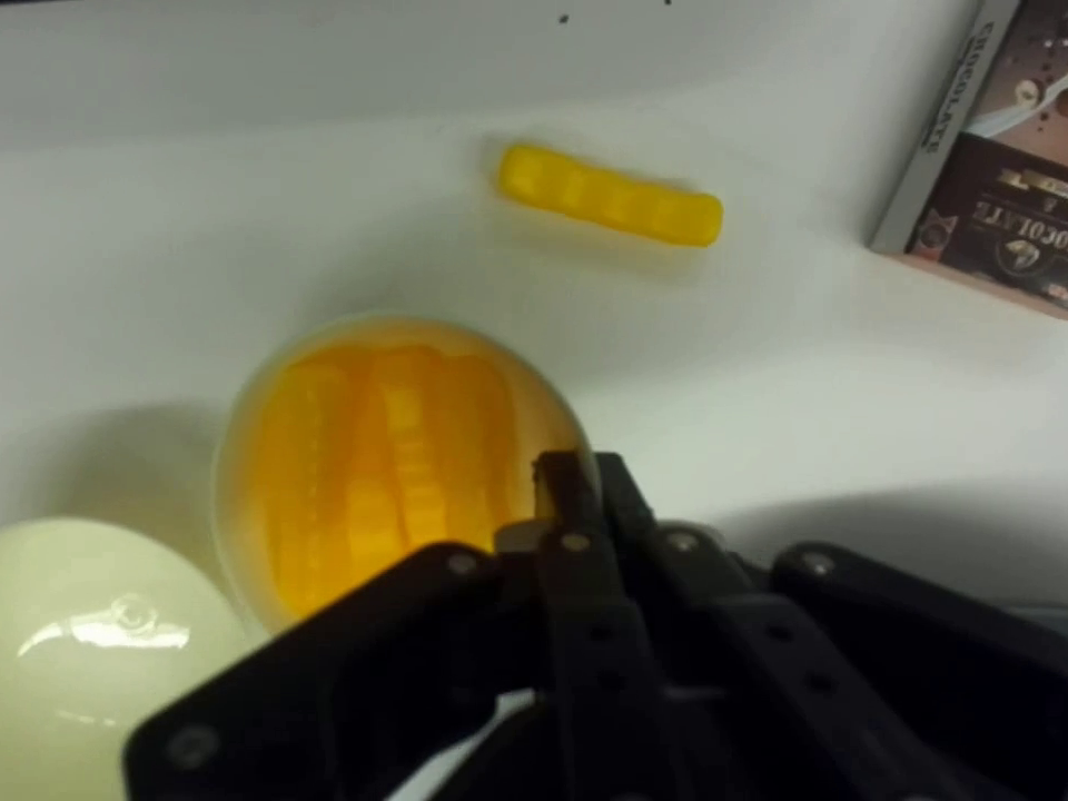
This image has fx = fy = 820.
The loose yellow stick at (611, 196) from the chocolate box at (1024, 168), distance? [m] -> Just about 0.086 meters.
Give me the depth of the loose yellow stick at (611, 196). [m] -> The loose yellow stick at (611, 196) sits about 0.185 meters away.
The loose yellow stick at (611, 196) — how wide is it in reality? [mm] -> roughly 13 millimeters
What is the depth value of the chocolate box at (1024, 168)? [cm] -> The chocolate box at (1024, 168) sits about 17.4 centimeters away.
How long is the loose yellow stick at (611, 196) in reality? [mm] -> It measures roughly 53 millimeters.
